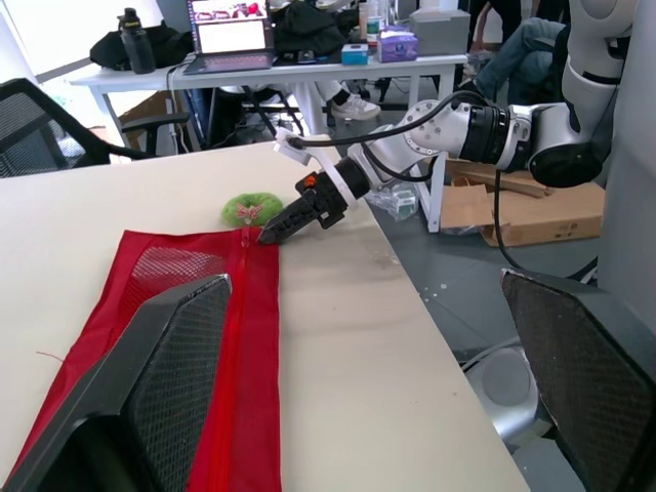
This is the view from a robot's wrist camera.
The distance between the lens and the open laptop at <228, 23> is 137.3 cm.
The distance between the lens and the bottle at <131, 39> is 126.9 cm.
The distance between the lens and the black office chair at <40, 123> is 103.5 cm.
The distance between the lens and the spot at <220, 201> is 52.5 cm.
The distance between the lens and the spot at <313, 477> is 24.9 cm.
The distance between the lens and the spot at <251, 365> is 30.5 cm.
